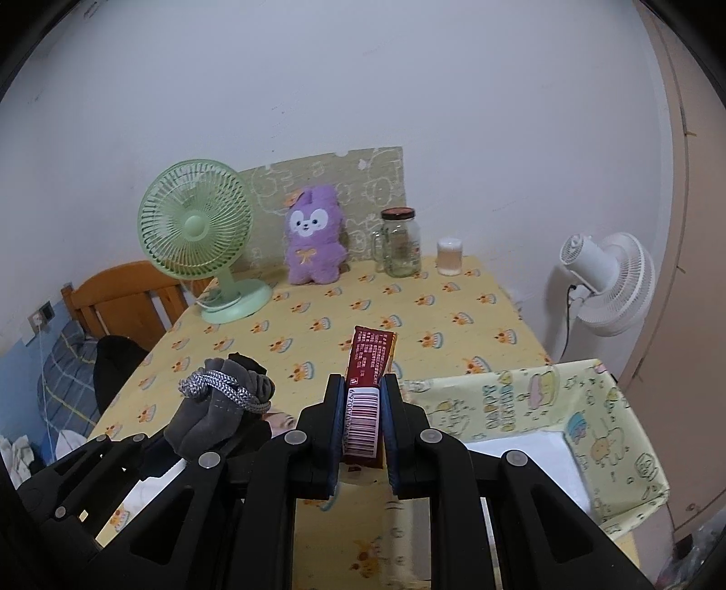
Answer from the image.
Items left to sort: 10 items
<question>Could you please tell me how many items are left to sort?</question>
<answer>There are 10 items left to sort.</answer>
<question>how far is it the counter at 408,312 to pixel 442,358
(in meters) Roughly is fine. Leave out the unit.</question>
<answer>0.13</answer>
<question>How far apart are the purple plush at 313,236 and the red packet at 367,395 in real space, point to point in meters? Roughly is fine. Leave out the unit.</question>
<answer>0.51</answer>
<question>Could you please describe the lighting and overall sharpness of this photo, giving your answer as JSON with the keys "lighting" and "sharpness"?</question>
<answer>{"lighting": "fairly dim and even indoor light", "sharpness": "mostly clear but slightly soft"}</answer>
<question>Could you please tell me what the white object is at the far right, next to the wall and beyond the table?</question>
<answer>A white electric fan.</answer>
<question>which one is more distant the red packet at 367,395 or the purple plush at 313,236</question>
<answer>purple plush</answer>
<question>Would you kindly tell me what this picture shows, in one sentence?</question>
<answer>A black gripper holds a dark red packet in front of a table with a yellow patterned cover, on which there are a green fan, a purple plush toy, a glass jar and an open patterned box.</answer>
